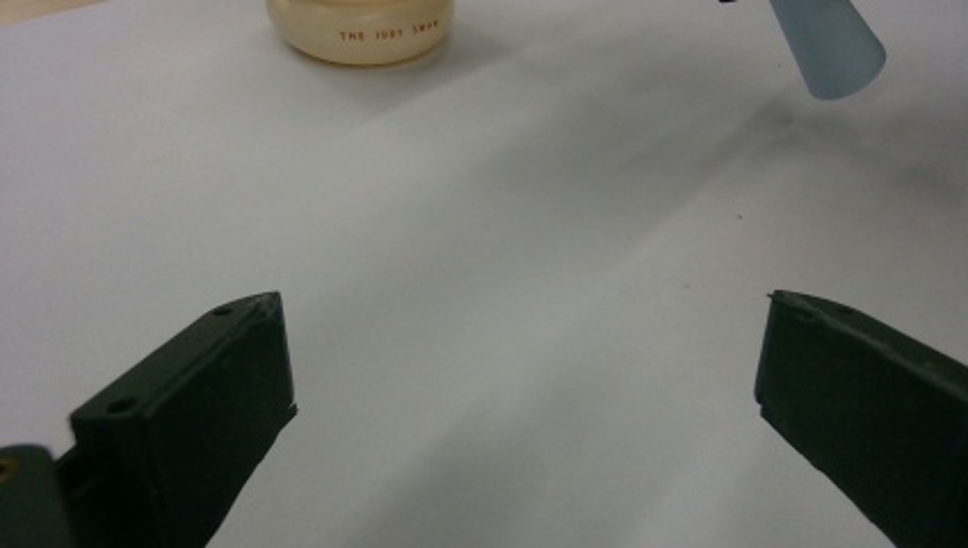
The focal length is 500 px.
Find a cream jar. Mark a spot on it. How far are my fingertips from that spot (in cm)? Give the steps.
Where the fingertips would meet: pixel (528, 302), depth ≈ 11.2 cm
Cream jar: pixel (348, 30), depth ≈ 24.4 cm
Ahead = object depth − fingertip depth = 24.4 − 11.2 = 13.2 cm
Right of the fingertips ≈ -7.7 cm
Down from the fingertips ≈ -12.7 cm
Total distance = √(ahead² + right² + down²) = √(13.2² + (-7.7)² + (-12.7)²) = 19.9 cm
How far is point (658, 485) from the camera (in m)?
0.139
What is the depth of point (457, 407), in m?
0.149
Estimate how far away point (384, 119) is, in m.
0.240
